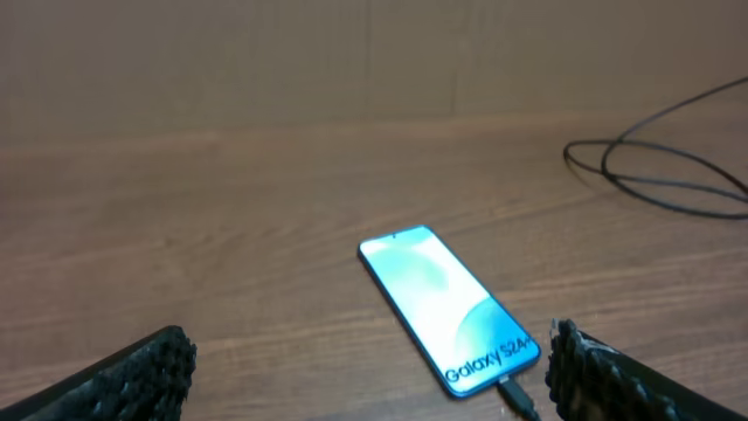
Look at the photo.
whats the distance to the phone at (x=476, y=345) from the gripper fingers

~18.9 centimeters

